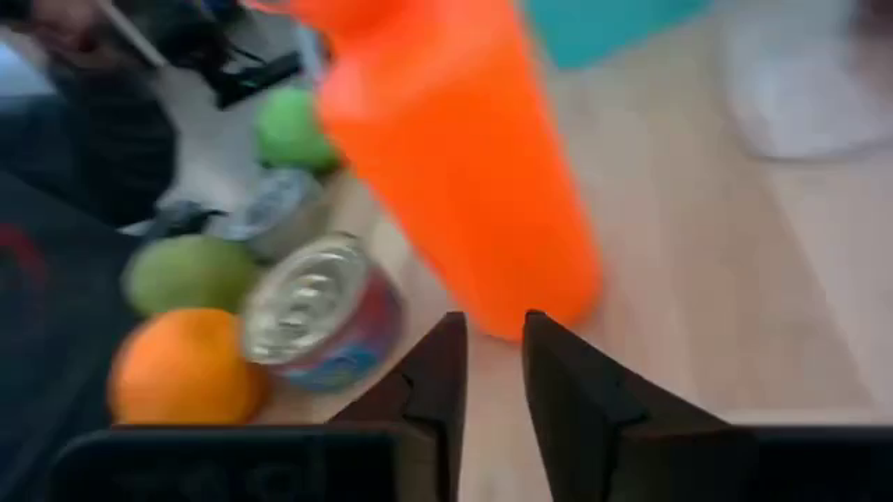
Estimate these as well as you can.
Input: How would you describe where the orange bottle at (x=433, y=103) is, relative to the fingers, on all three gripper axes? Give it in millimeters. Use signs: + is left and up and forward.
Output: (+15, +50, +45)
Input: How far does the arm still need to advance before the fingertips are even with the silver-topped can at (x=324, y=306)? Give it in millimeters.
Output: 117
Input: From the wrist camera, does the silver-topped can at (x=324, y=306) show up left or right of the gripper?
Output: left
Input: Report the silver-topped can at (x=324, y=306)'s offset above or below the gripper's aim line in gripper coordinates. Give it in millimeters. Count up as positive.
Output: -54
